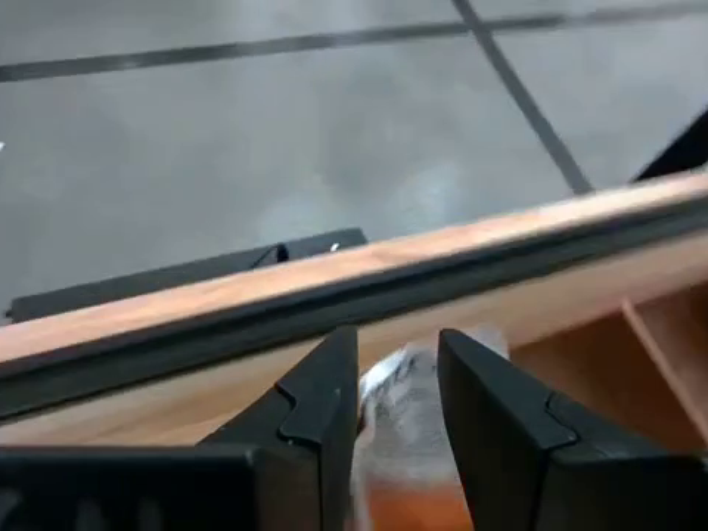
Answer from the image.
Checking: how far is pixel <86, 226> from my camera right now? 1.18 m
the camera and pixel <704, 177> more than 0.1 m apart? Yes
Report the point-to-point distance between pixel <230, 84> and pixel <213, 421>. 1.45 m
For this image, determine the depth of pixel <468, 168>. 1.40 m
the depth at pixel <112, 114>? 1.37 m
